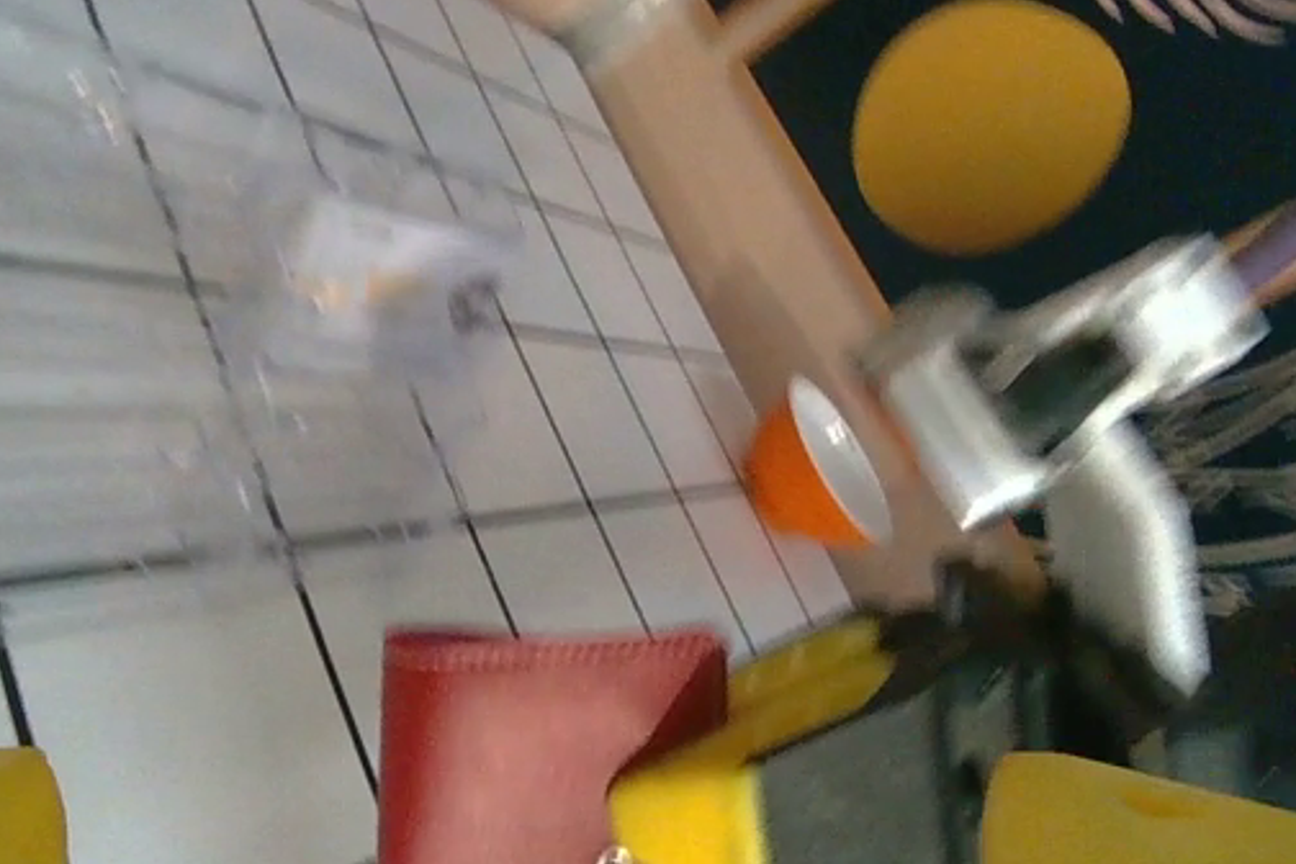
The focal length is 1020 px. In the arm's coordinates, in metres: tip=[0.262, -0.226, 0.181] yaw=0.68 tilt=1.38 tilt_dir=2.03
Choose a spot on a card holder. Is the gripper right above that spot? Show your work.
Card holder: pixel (523, 798)
Going straight down, the gripper lands: below the picture
Error right in the picture ≈ 0.080 m
Error up in the picture ≈ 0.056 m
Picture right, in the arm's axes = (cos(yaw), sin(yaw)) = (cos(0.68), sin(0.68)) = (0.778, 0.629)
Picture up, in the arm's axes = (-sin(yaw), cos(yaw)) = (-0.629, 0.778)
Move = error right · picture right + error up · picture up = 0.080 · (0.778, 0.629) + 0.056 · (-0.629, 0.778) = (0.027, 0.094) m
Goal = tip + move = (0.262, -0.226) + (0.027, 0.094) = (0.289, -0.132) m
Length of the move = √(0.027² + 0.094²) = 0.098 m
Lined up (within 0.02 m)? 0.098 ≥ 0.02, so no
